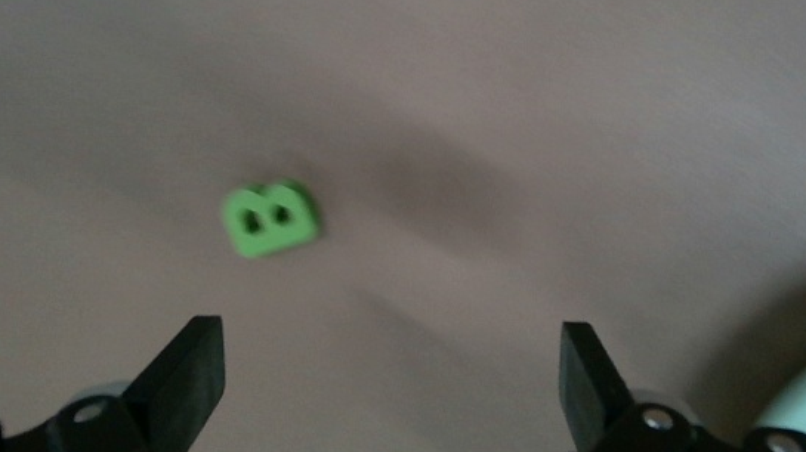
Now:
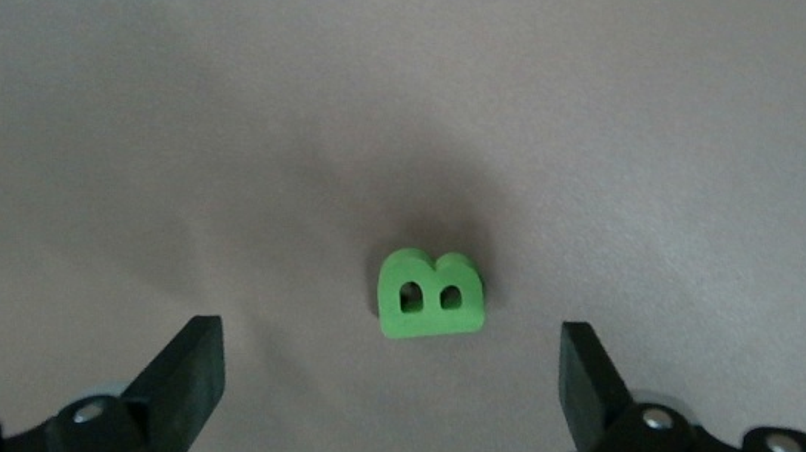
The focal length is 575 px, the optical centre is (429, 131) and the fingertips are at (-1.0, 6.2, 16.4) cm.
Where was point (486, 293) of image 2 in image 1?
[313, 206]
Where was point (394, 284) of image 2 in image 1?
[234, 214]
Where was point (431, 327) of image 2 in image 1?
[276, 243]
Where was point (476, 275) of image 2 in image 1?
[298, 193]
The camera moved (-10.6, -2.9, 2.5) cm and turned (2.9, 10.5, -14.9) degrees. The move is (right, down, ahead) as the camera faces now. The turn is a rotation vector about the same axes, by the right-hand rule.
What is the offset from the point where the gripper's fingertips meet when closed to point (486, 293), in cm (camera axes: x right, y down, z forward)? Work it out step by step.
Same point in image 1: (313, 206)
Lens distortion: small
Corrected for the turn = (313, 206) rotated by (-2.9, -10.5, 14.9) degrees = (177, 192)
Parallax in x = 177 - 486 = -309 px
Pixels from centre = 177 - 429 = -252 px
Depth = (focal length * move right - pixels from centre * move ahead) / parallax = (575 * (-10.6) - (-252) * 2.5) / (-309) = (-6095 - (-630)) / (-309) = -5465 / (-309) = 17.7 cm
Right of the camera = (x - centre x) * depth / focal length = (486 - 429) * 17.7 / 575 = 1.8 cm
Down from the camera = (y - centre y) * depth / focal length = (293 - 131) * 17.7 / 575 = 5.0 cm
Offset = (right, down, depth) - fingertips = (1.8, 5.0, 17.7) - (-1.0, 6.2, 16.4) = (2.8, -1.2, 1.3) cm
Is that point where the fingertips would close? maybe
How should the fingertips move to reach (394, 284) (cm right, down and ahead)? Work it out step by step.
Same point in image 1: (234, 214)
Lens distortion: small
Corrected for the turn = (234, 214) rotated by (-2.9, -10.5, 14.9) degrees = (86, 180)
Parallax in x = 86 - 394 = -308 px
Pixels from centre = 86 - 429 = -343 px
Depth = (focal length * move right - pixels from centre * move ahead) / parallax = (575 * (-10.6) - (-343) * 2.5) / (-308) = (-6095 - (-857.5)) / (-308) = -5237.5 / (-308) = 17.0 cm
Right of the camera = (x - centre x) * depth / focal length = (394 - 429) * 17.0 / 575 = -1.0 cm
Down from the camera = (y - centre y) * depth / focal length = (284 - 131) * 17.0 / 575 = 4.5 cm
Offset = (right, down, depth) - fingertips = (-1.0, 4.5, 17.0) - (-1.0, 6.2, 16.4) = (0.0, -1.7, 0.6) cm
Is that point where the fingertips would close? maybe
